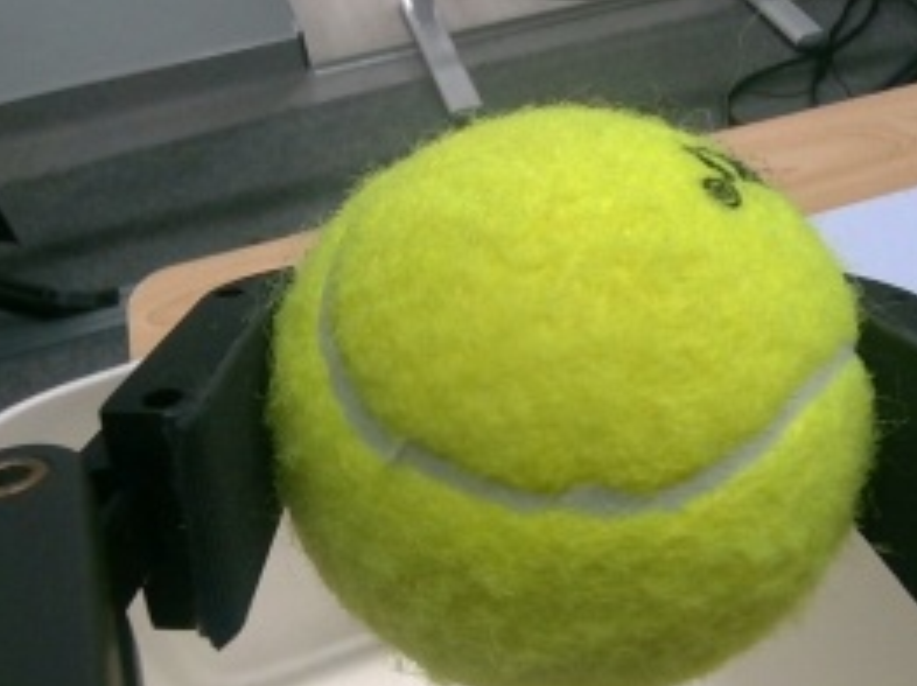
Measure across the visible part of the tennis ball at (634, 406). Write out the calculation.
Actual size ≈ 7.0 cm
Edges: (271, 406), (869, 406)
Size in pixels = 869 − 271 = 598 px
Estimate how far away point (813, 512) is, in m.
0.080
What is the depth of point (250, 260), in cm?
40.3
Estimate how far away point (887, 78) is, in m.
1.599
